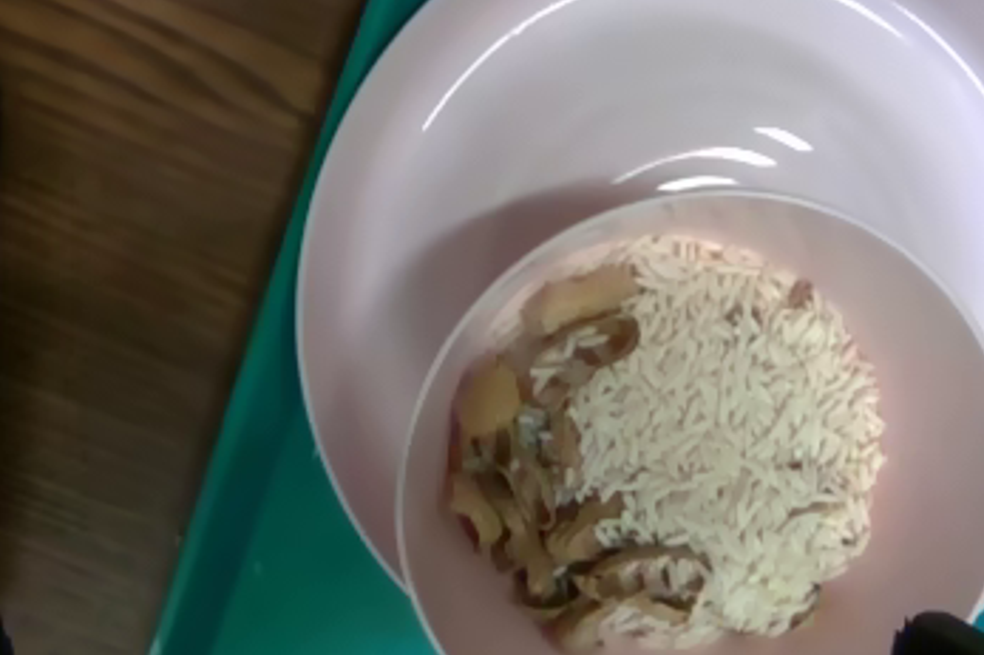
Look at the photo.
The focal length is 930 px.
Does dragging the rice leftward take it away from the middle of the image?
no
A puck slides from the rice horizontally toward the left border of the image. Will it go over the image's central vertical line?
yes
